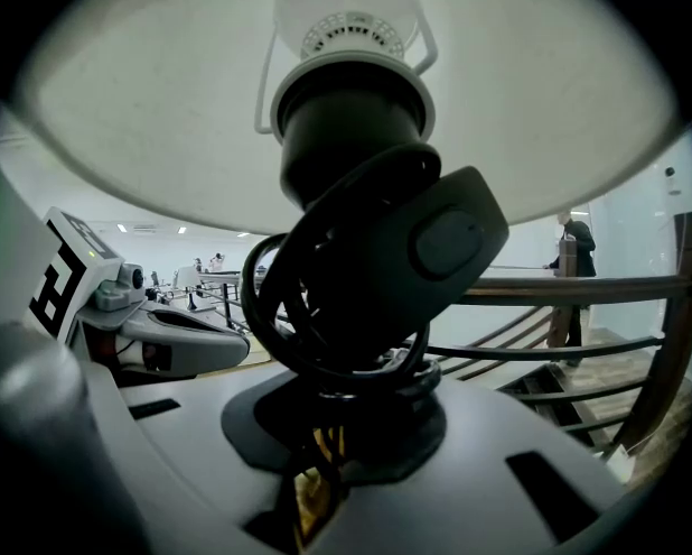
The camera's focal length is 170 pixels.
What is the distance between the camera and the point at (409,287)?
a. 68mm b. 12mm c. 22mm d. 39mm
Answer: a
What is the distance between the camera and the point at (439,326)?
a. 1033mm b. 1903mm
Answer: b
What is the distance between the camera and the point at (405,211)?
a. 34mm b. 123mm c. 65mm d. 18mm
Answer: c
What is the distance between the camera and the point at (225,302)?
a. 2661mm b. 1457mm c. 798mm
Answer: b
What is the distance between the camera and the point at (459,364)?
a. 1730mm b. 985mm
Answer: a
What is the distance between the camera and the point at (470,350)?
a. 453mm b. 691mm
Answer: a
